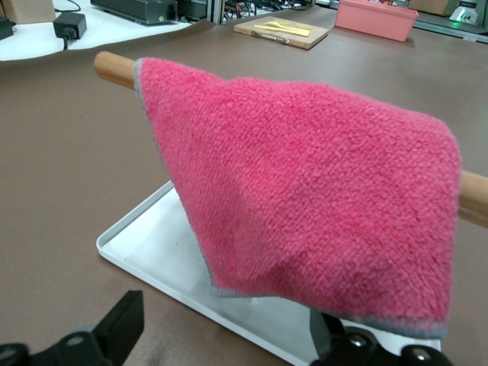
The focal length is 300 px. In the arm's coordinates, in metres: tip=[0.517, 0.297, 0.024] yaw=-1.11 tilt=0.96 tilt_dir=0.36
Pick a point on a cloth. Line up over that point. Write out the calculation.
Cloth: at (317, 190)
Spot straight below the gripper: (227, 298)
Offset right in the image ~ 0.026 m
Offset up in the image ~ -0.004 m
Image right, in the arm's axes = (cos(yaw), sin(yaw)) = (cos(-1.11), sin(-1.11)) = (0.445, -0.896)
Image up, in the arm's axes = (-sin(yaw), cos(yaw)) = (0.896, 0.445)
Move = offset right * image right + offset up * image up = 0.026 * (0.445, -0.896) + (-0.004) * (0.896, 0.445) = (0.008, -0.025) m
Goal = tip + move = (0.517, 0.297) + (0.008, -0.025) = (0.525, 0.272) m
Length of the move = sqrt(0.008**2 + (-0.025)**2) = 0.026 m
Lined up to begin with (within 0.02 m)? 0.026 >= 0.02, so no
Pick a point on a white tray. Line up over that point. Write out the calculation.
White tray: at (151, 243)
Spot straight below the gripper: (227, 298)
Offset right in the image ~ -0.060 m
Offset up in the image ~ 0.062 m
Image right, in the arm's axes = (cos(yaw), sin(yaw)) = (cos(-1.11), sin(-1.11)) = (0.445, -0.896)
Image up, in the arm's axes = (-sin(yaw), cos(yaw)) = (0.896, 0.445)
Move = offset right * image right + offset up * image up = -0.060 * (0.445, -0.896) + 0.062 * (0.896, 0.445) = (0.029, 0.081) m
Goal = tip + move = (0.517, 0.297) + (0.029, 0.081) = (0.546, 0.378) m
Length of the move = sqrt(0.029**2 + 0.081**2) = 0.086 m
Lined up to begin with (within 0.02 m)? 0.086 >= 0.02, so no
